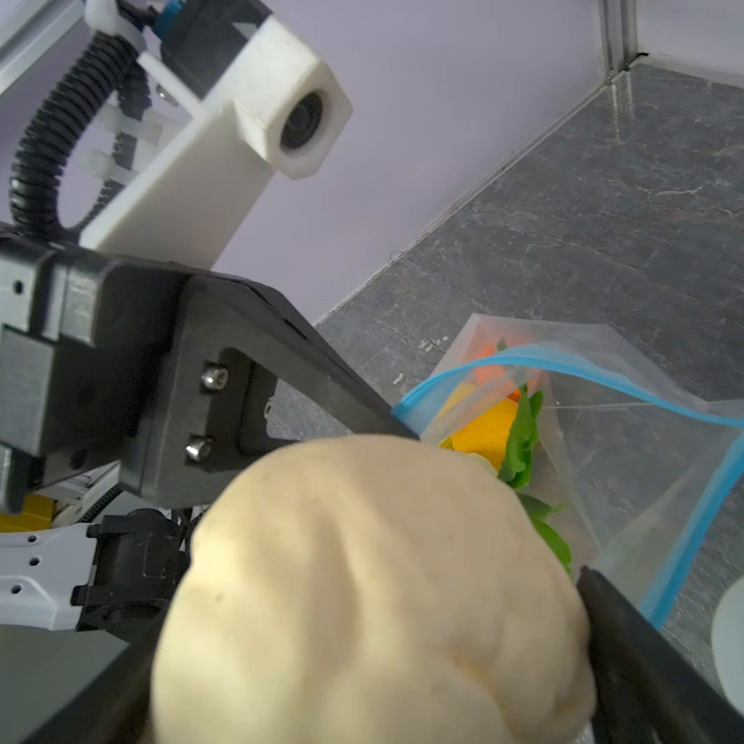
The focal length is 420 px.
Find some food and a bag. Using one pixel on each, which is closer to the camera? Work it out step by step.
Food: pixel (379, 611), depth ≈ 5.7 cm
Bag: pixel (643, 453), depth ≈ 32.6 cm
Comparison: 5.7 < 32.6
Closer: food
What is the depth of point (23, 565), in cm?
31.0
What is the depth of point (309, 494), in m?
0.066
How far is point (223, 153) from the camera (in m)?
0.128
